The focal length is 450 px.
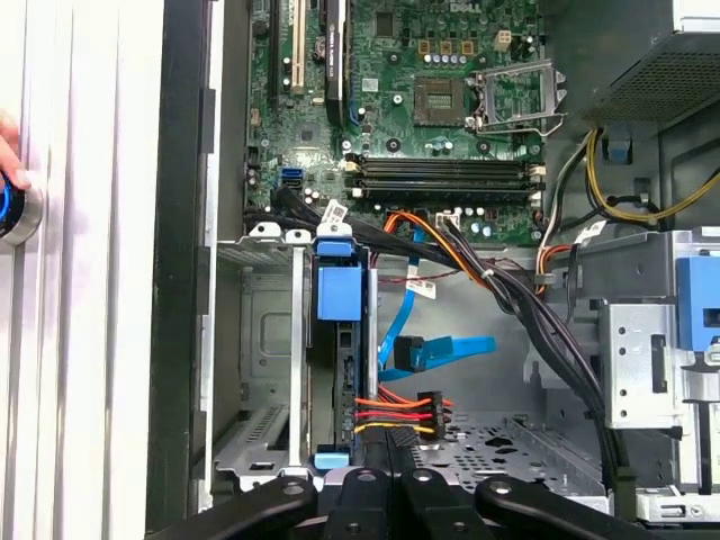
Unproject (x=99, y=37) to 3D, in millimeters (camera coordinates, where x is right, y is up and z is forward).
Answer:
(-227, 209, 388)

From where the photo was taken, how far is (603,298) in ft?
0.922

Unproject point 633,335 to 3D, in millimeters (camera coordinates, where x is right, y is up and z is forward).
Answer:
(136, -30, 217)

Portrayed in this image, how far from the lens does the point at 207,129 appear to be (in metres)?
0.210

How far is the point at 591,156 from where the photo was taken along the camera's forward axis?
13.72 inches

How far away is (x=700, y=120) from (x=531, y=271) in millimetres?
167

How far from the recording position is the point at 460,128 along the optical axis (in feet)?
1.216

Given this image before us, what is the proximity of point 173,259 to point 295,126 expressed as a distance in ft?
0.666

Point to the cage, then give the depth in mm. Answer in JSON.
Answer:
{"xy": [263, 338], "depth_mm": 369}

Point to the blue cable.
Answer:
[433, 351]

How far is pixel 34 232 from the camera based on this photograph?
376 mm

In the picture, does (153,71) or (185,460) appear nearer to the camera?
(185,460)

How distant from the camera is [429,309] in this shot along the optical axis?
379 mm

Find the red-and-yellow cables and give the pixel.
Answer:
(396, 411)

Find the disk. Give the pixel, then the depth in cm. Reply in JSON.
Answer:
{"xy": [339, 296], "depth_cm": 22.0}

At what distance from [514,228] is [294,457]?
0.253 metres

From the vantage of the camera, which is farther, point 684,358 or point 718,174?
point 718,174

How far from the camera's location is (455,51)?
373 mm

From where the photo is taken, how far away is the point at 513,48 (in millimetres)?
374

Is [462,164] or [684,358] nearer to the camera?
[684,358]

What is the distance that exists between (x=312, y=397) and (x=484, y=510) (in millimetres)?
126
